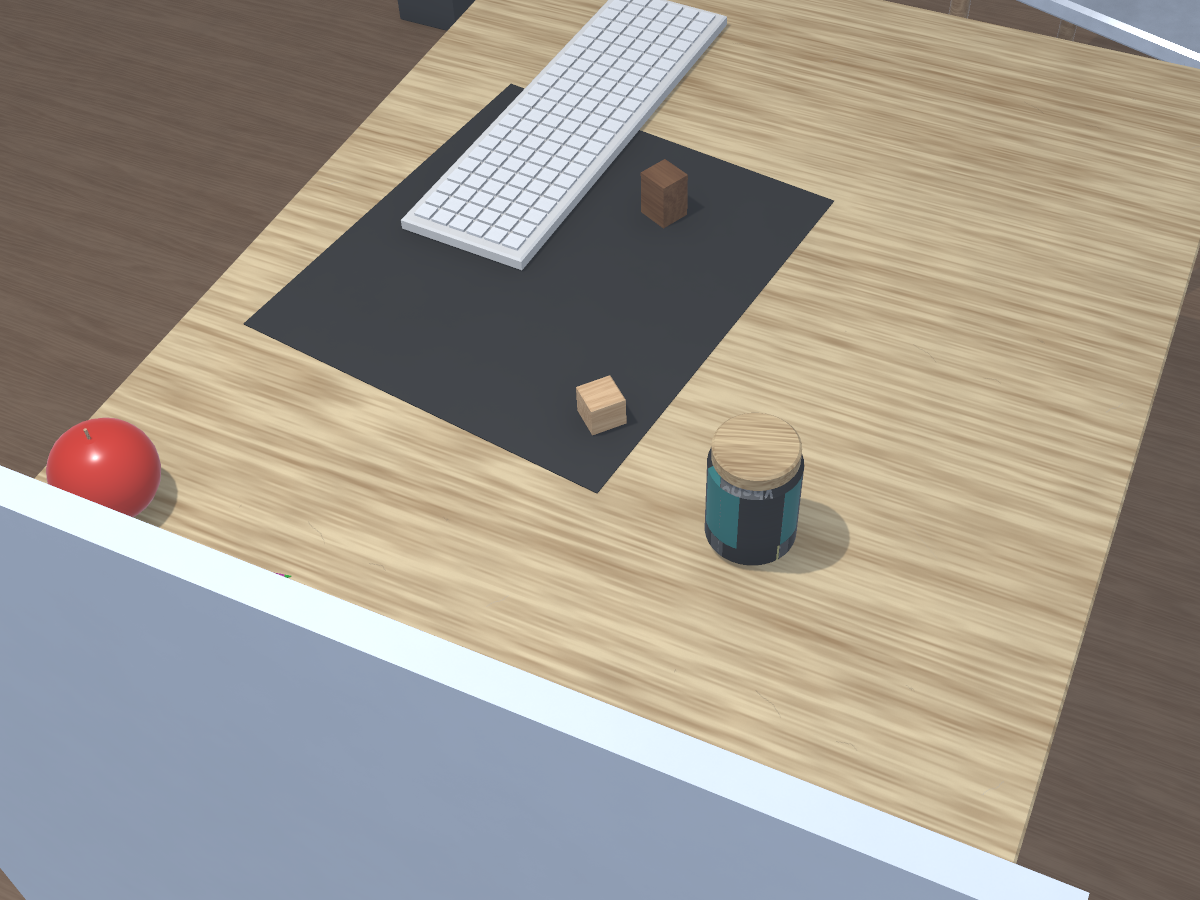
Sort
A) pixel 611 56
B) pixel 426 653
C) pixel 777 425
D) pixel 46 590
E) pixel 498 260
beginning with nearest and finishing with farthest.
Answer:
pixel 426 653
pixel 46 590
pixel 777 425
pixel 498 260
pixel 611 56

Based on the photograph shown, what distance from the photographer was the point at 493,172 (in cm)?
136.9

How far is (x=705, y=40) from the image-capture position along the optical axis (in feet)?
4.941

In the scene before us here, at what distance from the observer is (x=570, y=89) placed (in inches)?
57.28

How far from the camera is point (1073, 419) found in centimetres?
116.6

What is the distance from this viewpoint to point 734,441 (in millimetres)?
1024

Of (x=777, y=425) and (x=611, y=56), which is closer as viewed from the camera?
(x=777, y=425)

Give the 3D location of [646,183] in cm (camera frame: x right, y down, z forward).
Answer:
(4.3, -24.4, 131.6)

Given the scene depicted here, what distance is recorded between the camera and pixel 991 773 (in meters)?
0.963

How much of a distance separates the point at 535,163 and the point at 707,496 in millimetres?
467

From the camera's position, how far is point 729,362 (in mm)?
1220

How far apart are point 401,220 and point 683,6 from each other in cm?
43.6

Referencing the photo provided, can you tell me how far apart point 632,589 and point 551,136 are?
1.744ft

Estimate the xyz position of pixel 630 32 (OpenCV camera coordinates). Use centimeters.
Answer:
(3.2, -44.0, 151.3)

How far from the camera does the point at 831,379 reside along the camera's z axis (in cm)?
120.3

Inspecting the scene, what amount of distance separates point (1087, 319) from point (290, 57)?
6.161ft

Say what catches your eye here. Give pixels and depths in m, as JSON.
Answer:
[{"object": "block", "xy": [664, 193], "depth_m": 1.303}, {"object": "jar", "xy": [753, 488], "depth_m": 1.009}]

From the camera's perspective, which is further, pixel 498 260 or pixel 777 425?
pixel 498 260
